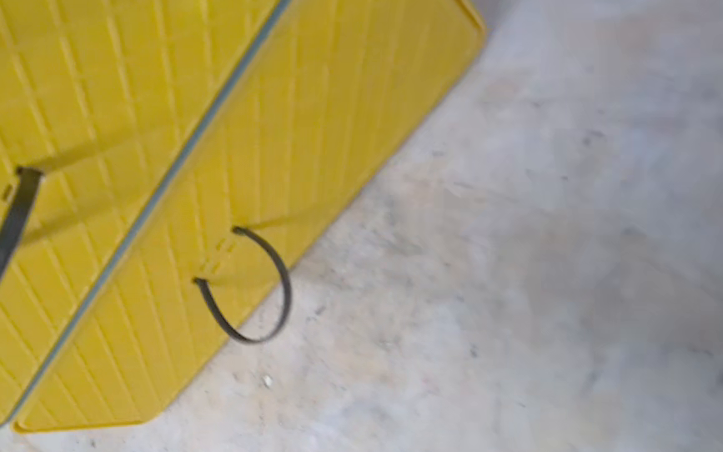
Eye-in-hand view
What depth would a depth sensor at the camera report for the surface at (102, 165)?
0.125 metres
Tell me if the surface at (293, 288) is beyond 0.29 metres from the camera. Write 1 for yes and 0 for no.
0
Measured from the camera, is the surface at (686, 298) farther than the surface at (401, 138)? Write 1 for yes and 0 for no.
0
How far off is the surface at (719, 303) from the surface at (102, 165)?
0.145 metres
